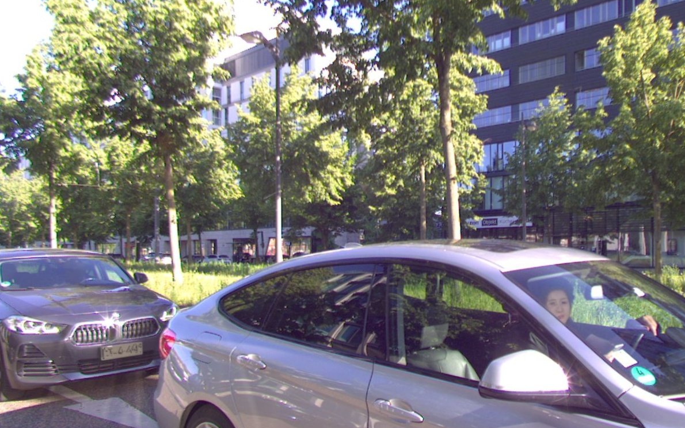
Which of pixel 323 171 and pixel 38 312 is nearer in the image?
pixel 38 312

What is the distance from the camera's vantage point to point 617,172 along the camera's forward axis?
63.3ft

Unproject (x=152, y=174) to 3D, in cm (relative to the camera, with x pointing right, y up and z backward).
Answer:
(-1187, 236, -3806)

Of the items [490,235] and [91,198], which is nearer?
[490,235]

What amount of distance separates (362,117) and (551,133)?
2323cm

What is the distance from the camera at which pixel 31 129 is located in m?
25.3

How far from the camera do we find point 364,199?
48.3 metres

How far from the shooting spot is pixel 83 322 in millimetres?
5859

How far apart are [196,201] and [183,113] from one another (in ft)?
76.1

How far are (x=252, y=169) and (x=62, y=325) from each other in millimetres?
26914

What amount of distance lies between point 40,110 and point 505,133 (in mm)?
37136

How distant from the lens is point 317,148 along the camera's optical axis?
32930mm

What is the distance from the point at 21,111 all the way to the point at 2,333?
20.8 metres

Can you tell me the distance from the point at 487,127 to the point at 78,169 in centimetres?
3710

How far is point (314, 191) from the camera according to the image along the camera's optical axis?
3358 centimetres

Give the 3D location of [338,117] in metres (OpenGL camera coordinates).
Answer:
(-0.05, 1.92, -11.90)

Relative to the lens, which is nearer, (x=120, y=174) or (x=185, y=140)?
(x=185, y=140)

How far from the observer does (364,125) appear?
12.1 meters

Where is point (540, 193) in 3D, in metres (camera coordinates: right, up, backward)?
(10.75, 1.13, -30.35)

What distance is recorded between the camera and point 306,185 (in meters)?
31.5

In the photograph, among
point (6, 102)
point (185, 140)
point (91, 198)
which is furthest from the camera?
point (91, 198)

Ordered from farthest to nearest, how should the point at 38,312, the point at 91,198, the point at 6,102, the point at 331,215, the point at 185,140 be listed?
the point at 91,198 → the point at 331,215 → the point at 6,102 → the point at 185,140 → the point at 38,312

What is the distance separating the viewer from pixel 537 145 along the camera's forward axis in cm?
3252
